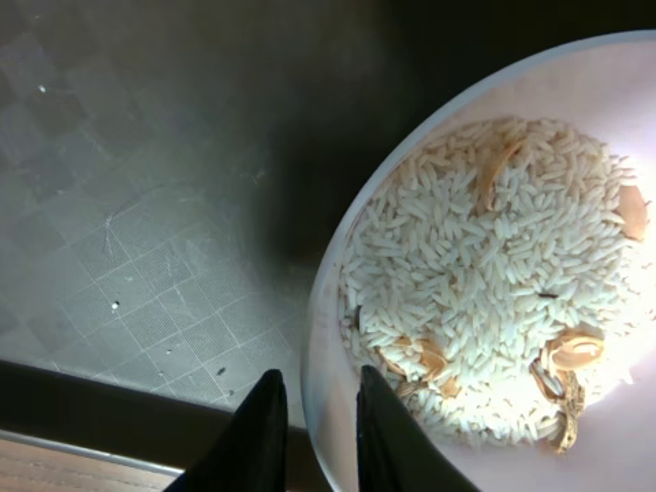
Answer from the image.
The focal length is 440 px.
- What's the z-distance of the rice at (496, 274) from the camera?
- 0.115 m
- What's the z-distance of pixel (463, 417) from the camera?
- 0.124 m
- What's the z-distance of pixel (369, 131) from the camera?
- 0.120 m
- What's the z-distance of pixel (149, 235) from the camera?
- 0.121 m
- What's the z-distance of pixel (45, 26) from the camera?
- 0.106 m
